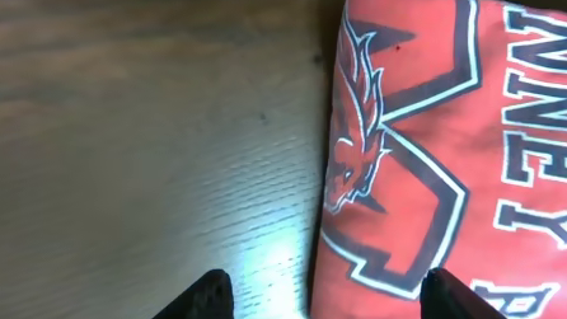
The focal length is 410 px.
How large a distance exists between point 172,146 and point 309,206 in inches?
2.88

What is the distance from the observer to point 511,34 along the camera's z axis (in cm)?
15.3

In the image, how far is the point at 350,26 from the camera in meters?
0.16

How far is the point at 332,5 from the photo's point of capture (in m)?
0.19

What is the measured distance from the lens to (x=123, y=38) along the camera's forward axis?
19.2 centimetres

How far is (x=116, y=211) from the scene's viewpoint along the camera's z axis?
0.681 feet

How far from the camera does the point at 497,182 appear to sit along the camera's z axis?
153mm

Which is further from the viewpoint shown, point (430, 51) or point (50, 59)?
point (50, 59)

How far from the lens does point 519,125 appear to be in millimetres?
154

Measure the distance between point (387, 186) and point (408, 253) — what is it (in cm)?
2.9

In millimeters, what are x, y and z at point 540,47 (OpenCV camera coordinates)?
(103, -45, 153)

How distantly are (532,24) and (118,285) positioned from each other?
0.22 m

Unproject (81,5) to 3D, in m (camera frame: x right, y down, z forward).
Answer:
(-0.088, -0.068, 0.188)

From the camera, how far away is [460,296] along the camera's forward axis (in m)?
0.07

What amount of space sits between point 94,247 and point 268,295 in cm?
8.9

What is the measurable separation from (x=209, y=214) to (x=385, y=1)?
129 mm

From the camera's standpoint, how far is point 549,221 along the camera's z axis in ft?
0.51

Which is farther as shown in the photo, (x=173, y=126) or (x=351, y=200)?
(x=173, y=126)

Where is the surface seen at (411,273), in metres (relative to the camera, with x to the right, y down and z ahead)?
(0.052, 0.046, 0.164)

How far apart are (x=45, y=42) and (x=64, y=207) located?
0.08m

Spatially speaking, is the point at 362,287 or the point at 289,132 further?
the point at 289,132
